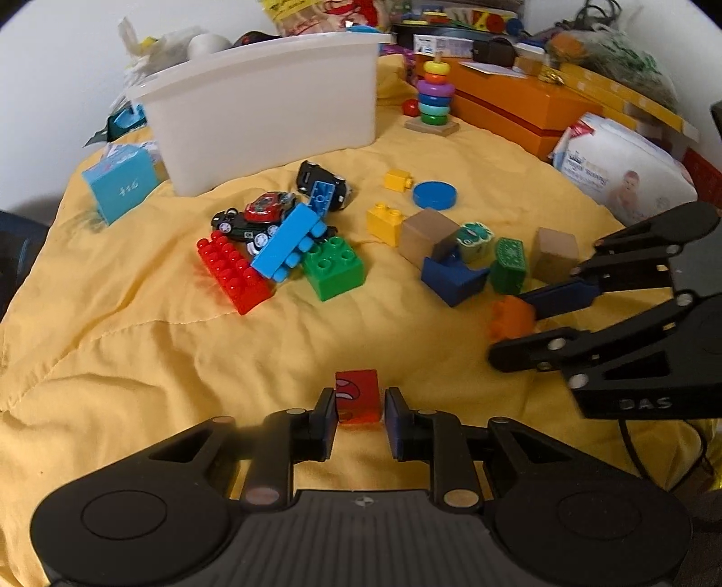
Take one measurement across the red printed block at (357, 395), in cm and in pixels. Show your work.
Actual size ≈ 2.5 cm
Opposite edges: (355, 370), (360, 424)
Size in the image = √((360 − 355)² + (424 − 370)²) = 54 px
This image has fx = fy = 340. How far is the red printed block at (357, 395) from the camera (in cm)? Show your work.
Depth = focal length × actual size / size in the image = 340 × 2.5 / 54 = 15.7 cm
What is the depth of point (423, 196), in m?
0.270
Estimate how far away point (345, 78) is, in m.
0.281
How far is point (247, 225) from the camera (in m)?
0.237
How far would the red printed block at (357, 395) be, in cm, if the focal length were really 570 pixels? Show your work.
Depth = focal length × actual size / size in the image = 570 × 2.5 / 54 = 26.4 cm
